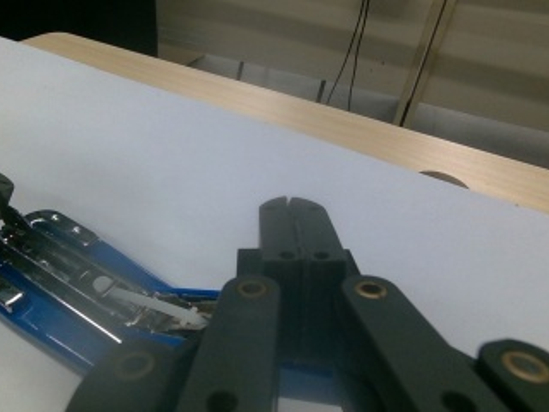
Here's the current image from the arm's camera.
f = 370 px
Farther one, the spot at (24, 172) or the lid at (177, 297)?
the spot at (24, 172)
Farther one, the spot at (431, 316) or the spot at (448, 60)?
the spot at (448, 60)
Farther one, the spot at (467, 95) or the spot at (35, 83)?
the spot at (467, 95)
Farther one, the spot at (259, 93) or the spot at (548, 139)?
the spot at (548, 139)
I want to know how far the spot at (259, 93) is from the spot at (431, 316).
approximately 302 mm
